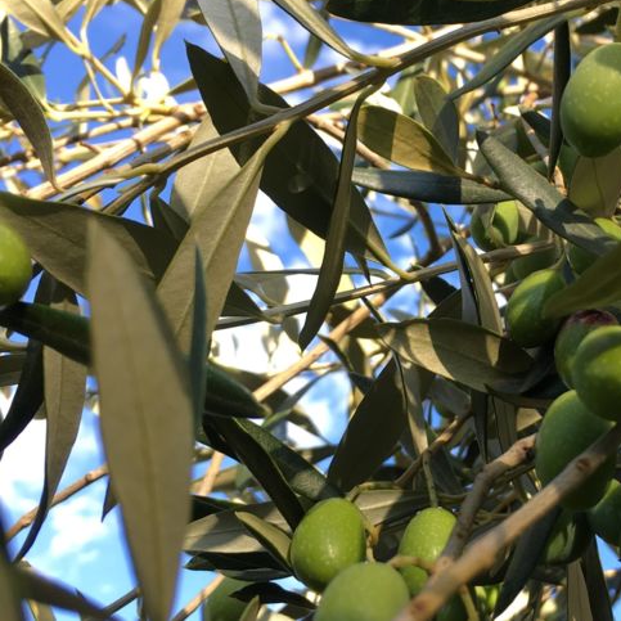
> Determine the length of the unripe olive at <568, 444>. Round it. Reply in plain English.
2 cm end to end.
